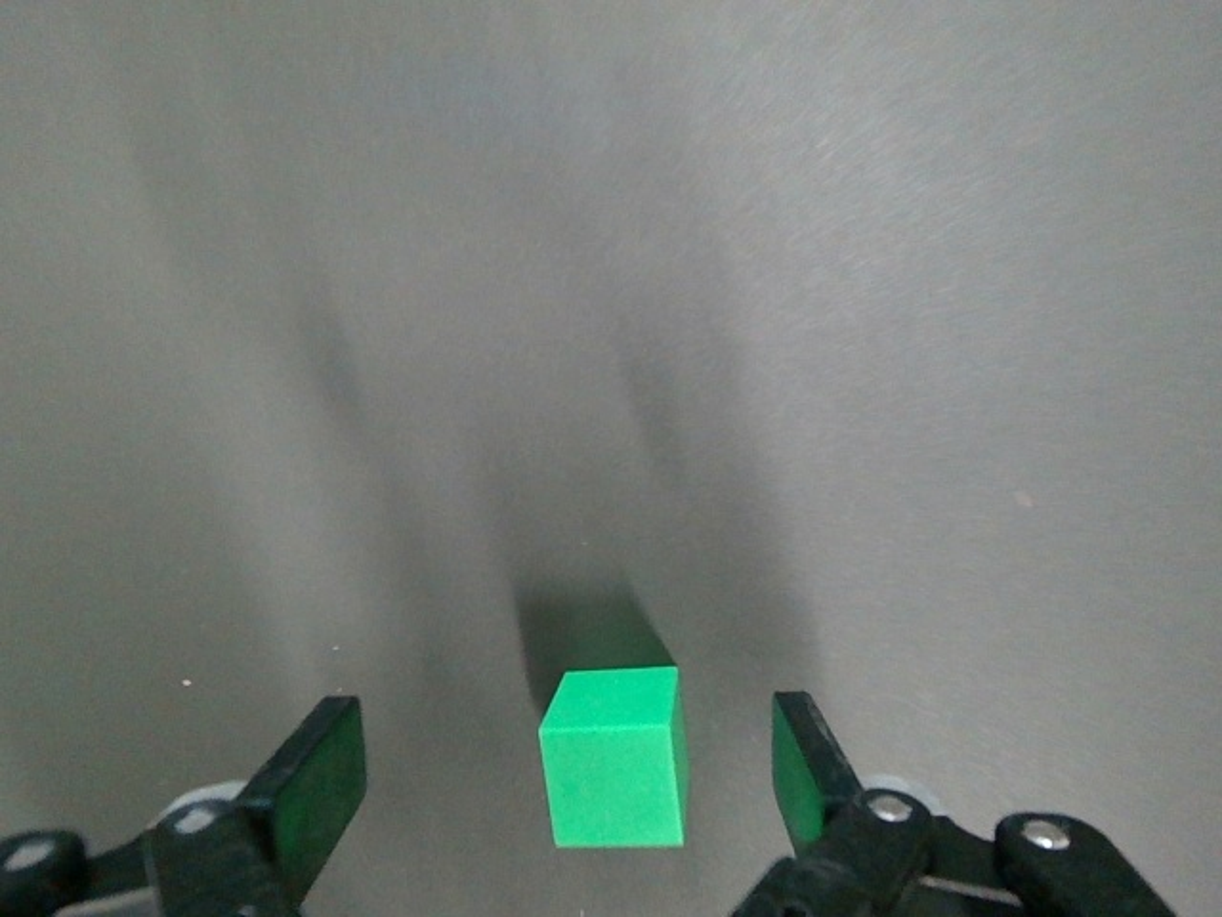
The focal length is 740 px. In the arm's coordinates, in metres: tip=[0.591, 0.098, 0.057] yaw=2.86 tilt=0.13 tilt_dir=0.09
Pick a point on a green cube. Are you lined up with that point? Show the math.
Green cube: at (613, 757)
Going straight down, the gripper lands at: (609, 641)
Offset right in the picture ≈ 0.006 m
Offset up in the picture ≈ -0.019 m
Picture right, in the arm's axes = (cos(yaw), sin(yaw)) = (cos(2.86), sin(2.86)) = (-0.961, 0.278)
Picture up, in the arm's axes = (-sin(yaw), cos(yaw)) = (-0.278, -0.961)
Move = offset right × picture right + offset up × picture up = 0.006 × (-0.961, 0.278) + (-0.019) × (-0.278, -0.961) = (0.000, 0.020) m
Target = tip + move = (0.591, 0.098) + (0.000, 0.020) = (0.591, 0.118) m
Length of the move = √(0.000² + 0.020²) = 0.02000 m
Lined up (within 0.02 m)? 0.02000 ≥ 0.02, so no
